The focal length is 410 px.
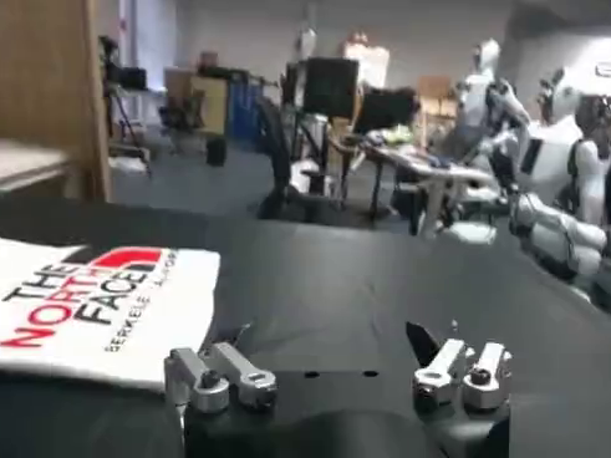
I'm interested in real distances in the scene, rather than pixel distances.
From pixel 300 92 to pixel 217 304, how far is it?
3.09 meters

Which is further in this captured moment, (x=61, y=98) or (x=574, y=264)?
(x=574, y=264)

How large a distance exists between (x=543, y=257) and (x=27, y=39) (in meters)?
2.46

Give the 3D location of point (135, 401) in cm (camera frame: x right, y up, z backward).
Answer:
(-13.4, -13.5, -31.7)

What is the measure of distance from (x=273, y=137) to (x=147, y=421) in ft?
5.37

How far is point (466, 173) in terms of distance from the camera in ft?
5.96

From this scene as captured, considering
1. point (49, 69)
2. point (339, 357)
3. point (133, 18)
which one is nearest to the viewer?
point (339, 357)

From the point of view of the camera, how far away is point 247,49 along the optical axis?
8.21 m

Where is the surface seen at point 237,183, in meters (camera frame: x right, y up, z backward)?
(-0.807, 0.535, -4.835)

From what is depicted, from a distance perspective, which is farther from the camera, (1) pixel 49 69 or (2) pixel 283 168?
(2) pixel 283 168

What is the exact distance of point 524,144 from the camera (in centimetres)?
205.5

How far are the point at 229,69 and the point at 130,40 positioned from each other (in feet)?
6.22

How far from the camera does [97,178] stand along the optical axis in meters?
1.30

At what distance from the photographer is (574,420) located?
0.36 meters

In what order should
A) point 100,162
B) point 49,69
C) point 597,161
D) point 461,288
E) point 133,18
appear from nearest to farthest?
point 461,288
point 100,162
point 49,69
point 597,161
point 133,18

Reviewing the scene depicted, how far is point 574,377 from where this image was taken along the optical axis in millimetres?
423

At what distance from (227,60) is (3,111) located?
24.277 feet

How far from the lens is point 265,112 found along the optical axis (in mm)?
1819

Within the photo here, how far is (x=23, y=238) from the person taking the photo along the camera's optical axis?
61.2cm

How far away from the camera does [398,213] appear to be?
440.7cm

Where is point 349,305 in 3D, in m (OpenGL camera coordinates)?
(0.057, -0.099, -0.526)

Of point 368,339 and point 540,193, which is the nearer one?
point 368,339

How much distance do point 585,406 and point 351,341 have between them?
0.23 metres
